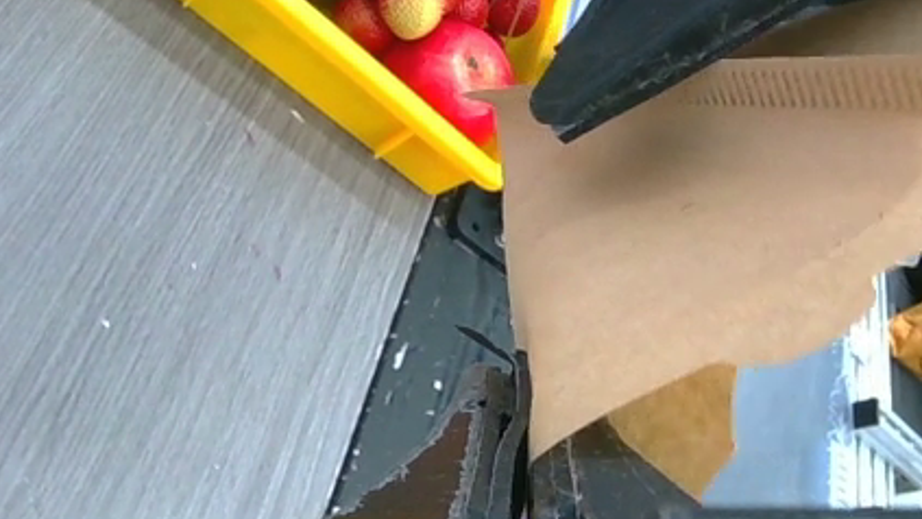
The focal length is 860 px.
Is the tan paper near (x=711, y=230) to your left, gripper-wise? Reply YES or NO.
NO
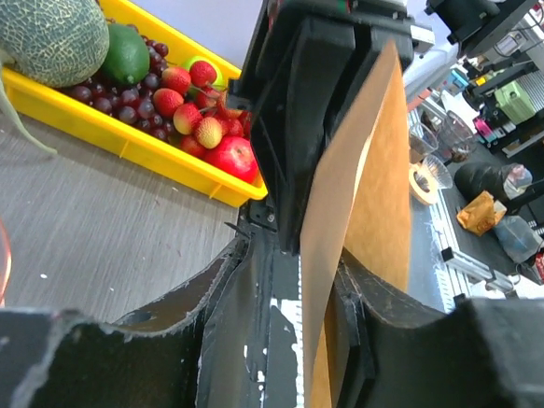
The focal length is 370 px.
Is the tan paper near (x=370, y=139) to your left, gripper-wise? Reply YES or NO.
NO
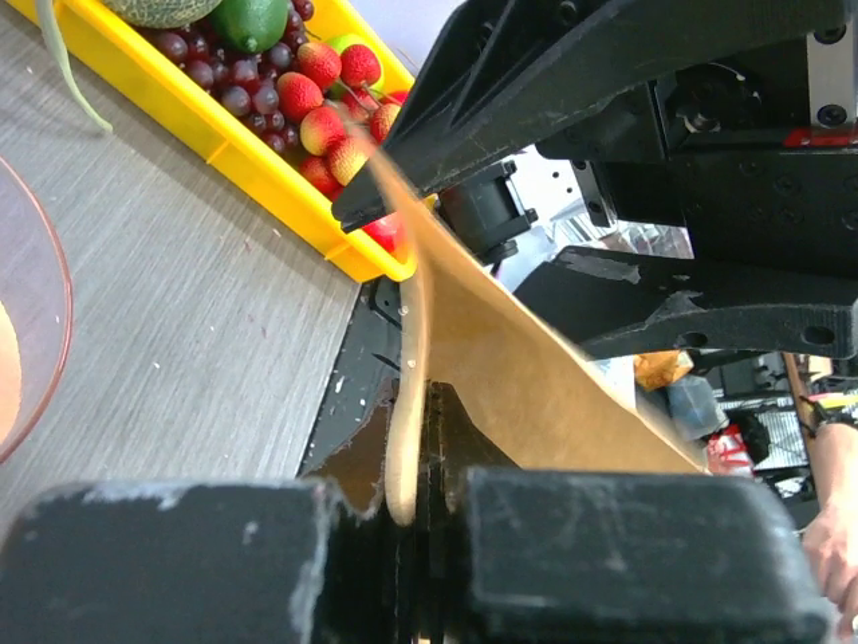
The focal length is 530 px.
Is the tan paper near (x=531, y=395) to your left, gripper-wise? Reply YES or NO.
NO
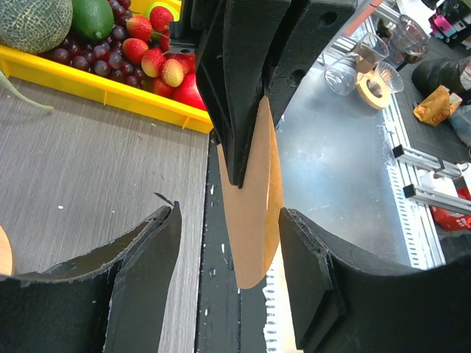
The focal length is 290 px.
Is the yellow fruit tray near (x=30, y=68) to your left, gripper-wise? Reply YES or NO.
YES
